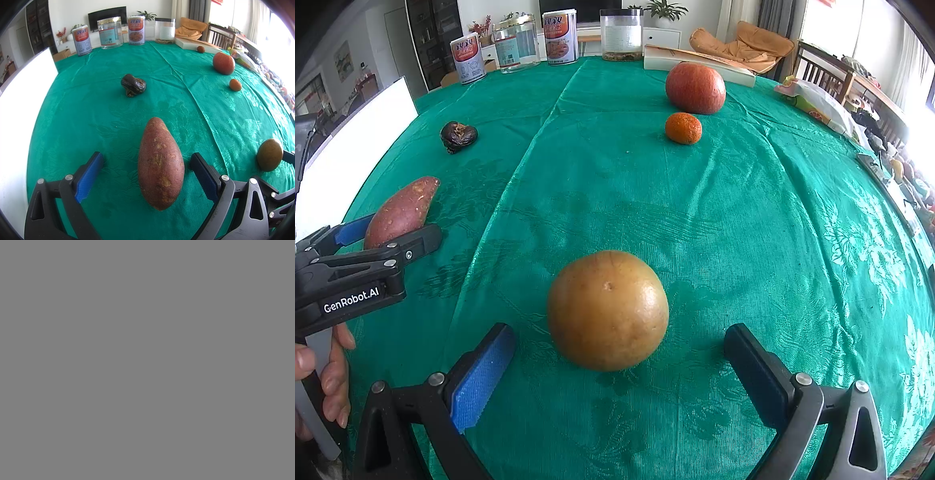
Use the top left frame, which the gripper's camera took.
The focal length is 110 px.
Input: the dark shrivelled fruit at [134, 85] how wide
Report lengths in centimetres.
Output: 3.1 cm
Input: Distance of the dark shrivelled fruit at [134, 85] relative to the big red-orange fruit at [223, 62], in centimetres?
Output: 24.1 cm
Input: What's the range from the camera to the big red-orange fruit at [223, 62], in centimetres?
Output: 21.0 cm
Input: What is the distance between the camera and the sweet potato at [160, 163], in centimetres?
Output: 7.4 cm
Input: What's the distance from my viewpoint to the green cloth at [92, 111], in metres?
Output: 0.155 m
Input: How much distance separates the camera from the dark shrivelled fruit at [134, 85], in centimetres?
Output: 15.3 cm
